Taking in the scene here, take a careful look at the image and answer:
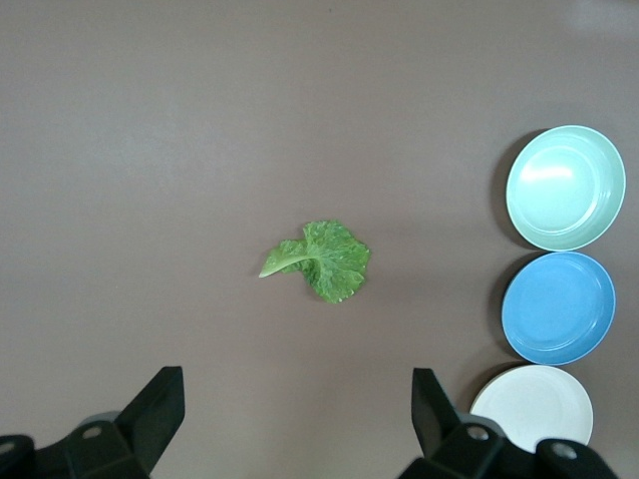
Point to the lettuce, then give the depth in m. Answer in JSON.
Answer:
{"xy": [321, 260], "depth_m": 0.604}

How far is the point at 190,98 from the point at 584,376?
0.819 m

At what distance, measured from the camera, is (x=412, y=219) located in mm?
629

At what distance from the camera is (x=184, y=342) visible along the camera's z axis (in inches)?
24.96

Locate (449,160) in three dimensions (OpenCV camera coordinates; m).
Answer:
(0.208, -0.126, 0.619)

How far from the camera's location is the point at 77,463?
0.091 m

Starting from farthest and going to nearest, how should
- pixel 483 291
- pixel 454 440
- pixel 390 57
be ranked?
pixel 483 291 → pixel 390 57 → pixel 454 440

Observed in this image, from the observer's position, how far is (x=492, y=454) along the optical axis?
9.5cm

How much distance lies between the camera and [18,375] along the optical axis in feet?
2.050

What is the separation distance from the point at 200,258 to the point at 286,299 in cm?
15.2

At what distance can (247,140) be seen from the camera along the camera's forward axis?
1.951ft

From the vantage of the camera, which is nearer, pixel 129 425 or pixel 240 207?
pixel 129 425

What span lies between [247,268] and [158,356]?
208 millimetres

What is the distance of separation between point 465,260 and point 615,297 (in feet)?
0.868

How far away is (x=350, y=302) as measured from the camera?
643mm

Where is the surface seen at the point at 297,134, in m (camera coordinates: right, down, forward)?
(-0.034, -0.161, 0.598)

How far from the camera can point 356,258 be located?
2.025 feet
